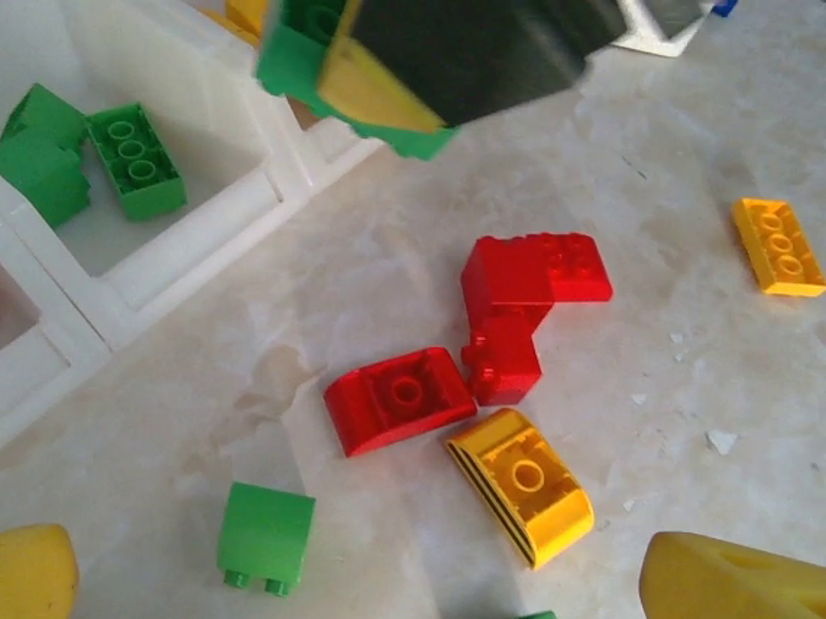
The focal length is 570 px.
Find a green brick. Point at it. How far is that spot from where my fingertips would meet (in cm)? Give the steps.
Where the fingertips would meet: pixel (358, 559), depth ≈ 9.4 cm
Green brick: pixel (268, 521), depth ≈ 20.6 cm
Ahead = object depth − fingertip depth = 20.6 − 9.4 = 11.2 cm
Right of the fingertips ≈ -3.2 cm
Down from the fingertips ≈ 2.7 cm
Total distance = √(ahead² + right² + down²) = √(11.2² + (-3.2)² + 2.7²) = 12.0 cm
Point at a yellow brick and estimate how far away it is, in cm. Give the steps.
Position in the image: (531, 492)
Edges: (481, 423), (569, 545)
Span in the image = √((569 − 481)² + (545 − 423)²) = 150 px
True span ≈ 5.9 cm
Depth = focal length × true span / span in the image = 570 × 5.9 / 150 = 22.4 cm
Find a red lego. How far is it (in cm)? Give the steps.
Position in the image: (389, 401)
Edges: (333, 420), (460, 377)
Span in the image = √((460 − 333)² + (420 − 377)²) = 134 px
True span ≈ 6.0 cm
Depth = focal length × true span / span in the image = 570 × 6.0 / 134 = 25.5 cm
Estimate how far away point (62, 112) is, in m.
0.301
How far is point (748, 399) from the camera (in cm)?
28.6
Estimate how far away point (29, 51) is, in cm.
29.9
